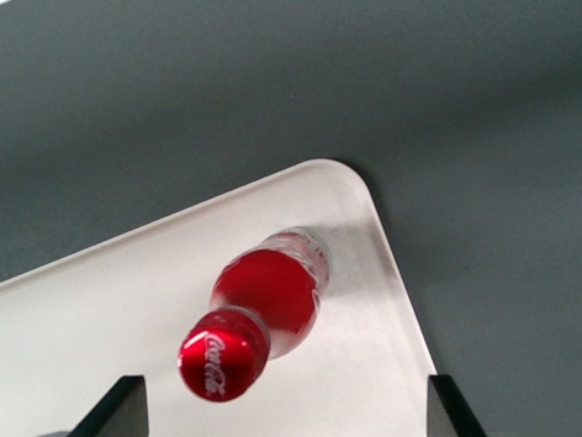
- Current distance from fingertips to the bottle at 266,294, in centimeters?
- approx 5.6 centimeters
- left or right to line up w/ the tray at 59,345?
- Easy: left.
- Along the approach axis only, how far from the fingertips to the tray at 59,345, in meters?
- Still 0.184 meters.
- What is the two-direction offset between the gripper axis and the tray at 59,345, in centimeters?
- It's 17.6 centimeters left and 6.1 centimeters down.
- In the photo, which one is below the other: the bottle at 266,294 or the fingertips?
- In the photo, the fingertips are below the bottle at 266,294.
